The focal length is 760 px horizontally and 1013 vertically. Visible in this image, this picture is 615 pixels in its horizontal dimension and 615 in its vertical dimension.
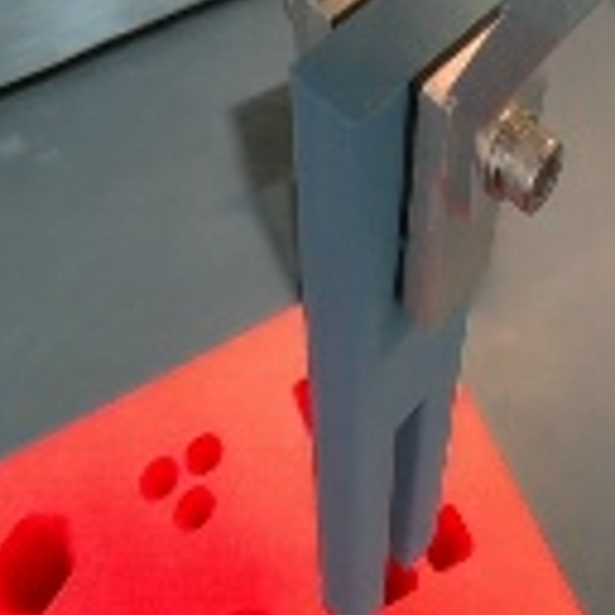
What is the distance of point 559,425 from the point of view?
37.3 centimetres

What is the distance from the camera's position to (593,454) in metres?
0.36

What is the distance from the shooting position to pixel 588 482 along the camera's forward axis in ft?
1.17

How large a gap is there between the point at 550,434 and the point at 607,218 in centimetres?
12.2

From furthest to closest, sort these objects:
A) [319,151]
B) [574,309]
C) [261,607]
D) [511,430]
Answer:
[574,309]
[511,430]
[261,607]
[319,151]

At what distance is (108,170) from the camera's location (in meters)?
0.49

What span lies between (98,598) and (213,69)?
0.31 m

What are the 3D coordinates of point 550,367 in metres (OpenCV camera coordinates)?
(0.128, 0.024, 0.390)

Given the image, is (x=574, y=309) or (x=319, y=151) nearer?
(x=319, y=151)

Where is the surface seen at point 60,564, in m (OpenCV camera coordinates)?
(-0.109, 0.085, 0.331)

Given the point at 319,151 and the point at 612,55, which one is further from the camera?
the point at 612,55

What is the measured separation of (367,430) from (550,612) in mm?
148

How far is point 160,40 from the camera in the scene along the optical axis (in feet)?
1.81

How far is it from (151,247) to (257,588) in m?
0.21

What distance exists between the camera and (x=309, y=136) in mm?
132

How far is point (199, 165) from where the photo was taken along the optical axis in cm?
48.6

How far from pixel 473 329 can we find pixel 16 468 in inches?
9.19

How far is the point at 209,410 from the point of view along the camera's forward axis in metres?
0.34

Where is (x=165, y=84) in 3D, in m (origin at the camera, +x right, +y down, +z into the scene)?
(-0.095, -0.113, 0.528)

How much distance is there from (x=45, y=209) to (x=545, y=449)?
12.49 inches

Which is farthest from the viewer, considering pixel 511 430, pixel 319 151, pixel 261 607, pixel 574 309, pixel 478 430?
pixel 574 309

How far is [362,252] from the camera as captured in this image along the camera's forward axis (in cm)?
13.8

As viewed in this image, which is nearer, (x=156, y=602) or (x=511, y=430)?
(x=156, y=602)
